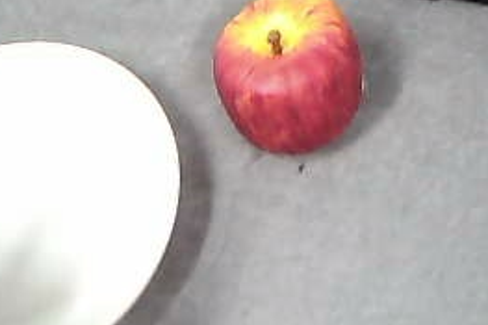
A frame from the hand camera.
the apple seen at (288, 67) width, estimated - 0.066 meters
